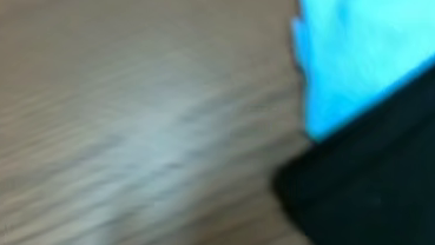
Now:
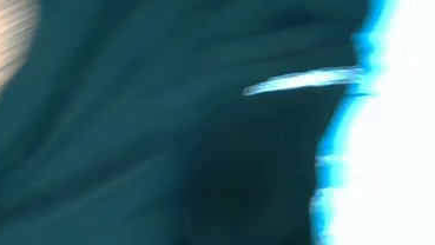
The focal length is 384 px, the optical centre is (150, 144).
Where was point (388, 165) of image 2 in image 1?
out of view
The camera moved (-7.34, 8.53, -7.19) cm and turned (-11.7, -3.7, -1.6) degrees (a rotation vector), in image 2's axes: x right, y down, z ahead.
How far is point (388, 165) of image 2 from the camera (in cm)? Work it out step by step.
Same point in image 1: out of view, so can't triangulate
Depth ≈ 26.5 cm
